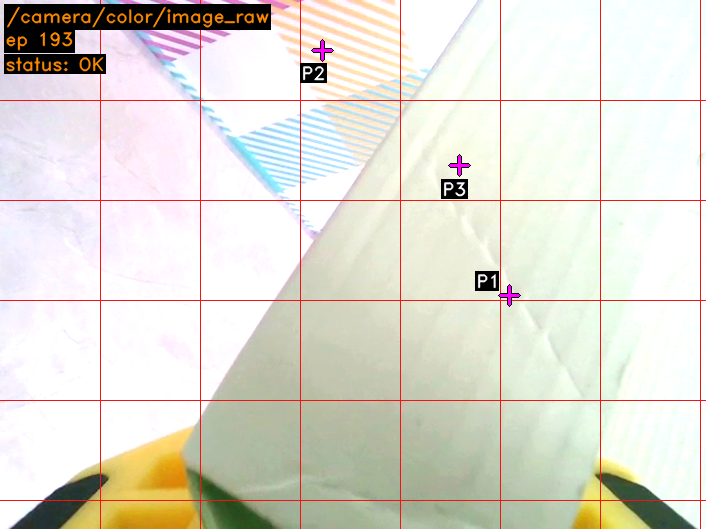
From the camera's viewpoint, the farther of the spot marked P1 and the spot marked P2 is the spot marked P2.
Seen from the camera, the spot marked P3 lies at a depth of 0.066 meters.
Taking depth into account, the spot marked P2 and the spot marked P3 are 0.308 meters apart.
